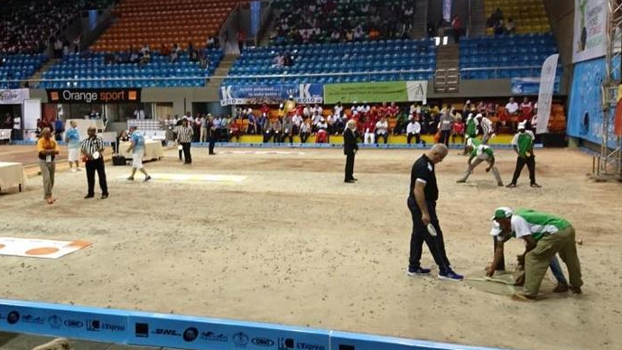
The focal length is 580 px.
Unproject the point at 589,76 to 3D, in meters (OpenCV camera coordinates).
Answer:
(9.47, -3.38, 20.67)

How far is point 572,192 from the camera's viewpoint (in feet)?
44.7

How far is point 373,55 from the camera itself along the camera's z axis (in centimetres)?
3010

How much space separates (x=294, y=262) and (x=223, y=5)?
33118mm

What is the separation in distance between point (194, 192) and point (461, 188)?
6447 millimetres

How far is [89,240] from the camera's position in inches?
365

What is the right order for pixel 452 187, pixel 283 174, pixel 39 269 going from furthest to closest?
pixel 283 174 > pixel 452 187 > pixel 39 269

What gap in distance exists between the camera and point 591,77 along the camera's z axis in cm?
2025

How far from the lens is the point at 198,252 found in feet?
27.9

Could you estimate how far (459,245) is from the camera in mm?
8939

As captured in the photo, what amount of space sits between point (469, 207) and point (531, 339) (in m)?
6.60

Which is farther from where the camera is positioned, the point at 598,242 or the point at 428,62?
the point at 428,62

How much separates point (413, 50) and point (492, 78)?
15.5 feet

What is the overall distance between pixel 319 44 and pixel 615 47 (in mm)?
17274

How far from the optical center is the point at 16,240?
9260 millimetres

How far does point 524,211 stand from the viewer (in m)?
6.58

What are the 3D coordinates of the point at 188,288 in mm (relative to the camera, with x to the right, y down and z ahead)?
(-1465, 1349, 6877)

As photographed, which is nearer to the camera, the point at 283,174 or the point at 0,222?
the point at 0,222

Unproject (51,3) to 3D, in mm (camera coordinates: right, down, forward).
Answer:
(-19104, -12644, 41588)

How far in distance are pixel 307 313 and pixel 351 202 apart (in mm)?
6535

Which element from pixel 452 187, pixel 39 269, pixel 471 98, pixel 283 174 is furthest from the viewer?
pixel 471 98

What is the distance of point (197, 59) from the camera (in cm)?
3270

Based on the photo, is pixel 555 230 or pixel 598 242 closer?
pixel 555 230
